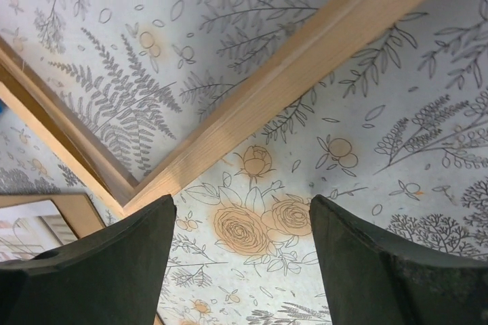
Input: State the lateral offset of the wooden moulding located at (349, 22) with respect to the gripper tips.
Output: Probably 3.5 centimetres right.
